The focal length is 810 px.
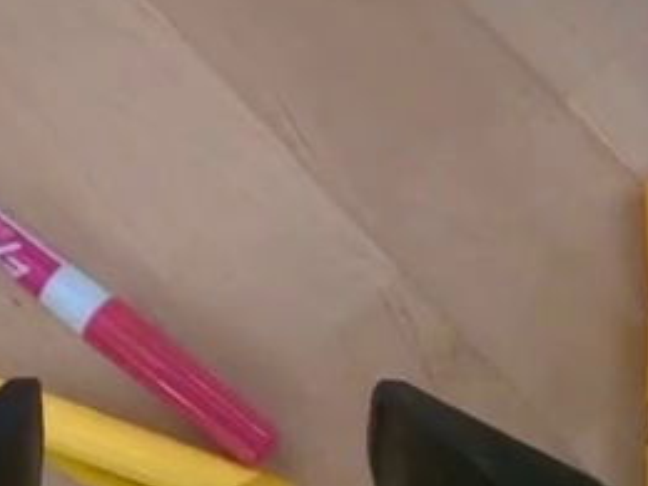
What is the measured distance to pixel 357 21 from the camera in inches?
7.18

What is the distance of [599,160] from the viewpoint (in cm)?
18.2

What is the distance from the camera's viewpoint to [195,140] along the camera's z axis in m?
0.179

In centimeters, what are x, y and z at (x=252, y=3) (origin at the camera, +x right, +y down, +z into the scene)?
(-1.6, -5.3, 18.2)

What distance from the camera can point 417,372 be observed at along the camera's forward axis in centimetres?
17.7

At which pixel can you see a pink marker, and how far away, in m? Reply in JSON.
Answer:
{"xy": [38, 275], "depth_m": 0.168}

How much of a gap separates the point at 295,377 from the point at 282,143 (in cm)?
5.1

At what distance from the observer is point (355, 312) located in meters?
0.177

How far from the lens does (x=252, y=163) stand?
17.9 cm

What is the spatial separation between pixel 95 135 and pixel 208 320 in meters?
0.049

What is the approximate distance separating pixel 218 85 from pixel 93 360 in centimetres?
6.7

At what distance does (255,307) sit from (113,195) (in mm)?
41

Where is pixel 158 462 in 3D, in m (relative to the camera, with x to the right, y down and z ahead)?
(-0.034, 0.046, 0.164)

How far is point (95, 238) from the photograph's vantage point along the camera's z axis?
0.580 ft

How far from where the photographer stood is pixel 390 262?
17.9 centimetres
